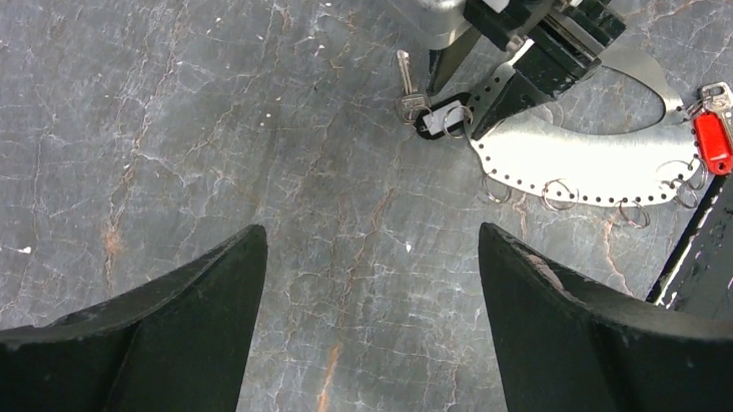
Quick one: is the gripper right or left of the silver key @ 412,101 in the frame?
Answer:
left
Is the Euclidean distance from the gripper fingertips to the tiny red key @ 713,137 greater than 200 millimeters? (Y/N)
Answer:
Y
